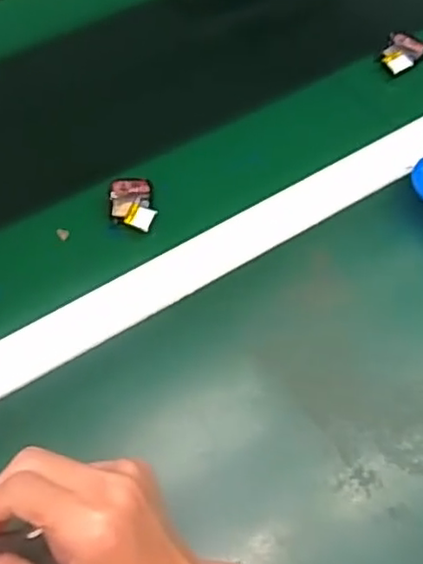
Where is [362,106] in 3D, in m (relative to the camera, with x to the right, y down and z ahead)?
(0.140, -0.166, 0.606)

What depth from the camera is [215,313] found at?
0.51m

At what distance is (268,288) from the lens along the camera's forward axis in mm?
523

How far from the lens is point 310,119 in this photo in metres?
0.60

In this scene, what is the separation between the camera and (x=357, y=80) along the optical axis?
24.82 inches

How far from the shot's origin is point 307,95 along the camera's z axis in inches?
24.31

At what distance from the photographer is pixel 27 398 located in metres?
0.45

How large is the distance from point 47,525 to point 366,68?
1.692 feet

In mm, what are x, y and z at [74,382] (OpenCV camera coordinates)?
(-101, 73, 469)

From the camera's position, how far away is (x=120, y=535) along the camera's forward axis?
31.9 centimetres

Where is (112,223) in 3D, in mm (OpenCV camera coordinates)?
(-84, -50, 524)

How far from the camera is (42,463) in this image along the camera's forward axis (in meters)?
0.34

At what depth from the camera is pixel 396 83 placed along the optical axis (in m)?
0.62
